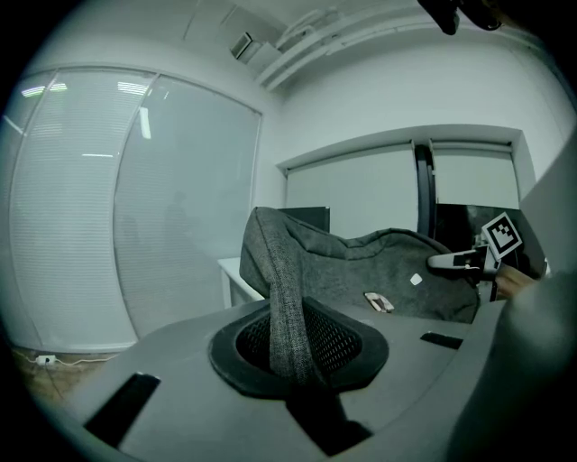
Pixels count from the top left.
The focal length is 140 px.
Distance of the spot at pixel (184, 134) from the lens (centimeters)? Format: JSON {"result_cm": 76.1}
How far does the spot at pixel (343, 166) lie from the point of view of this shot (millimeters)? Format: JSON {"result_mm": 1060}
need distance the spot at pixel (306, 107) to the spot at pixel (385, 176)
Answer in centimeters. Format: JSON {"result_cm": 107.8}
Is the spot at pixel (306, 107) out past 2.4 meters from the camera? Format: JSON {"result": false}
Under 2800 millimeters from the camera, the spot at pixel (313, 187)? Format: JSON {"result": true}
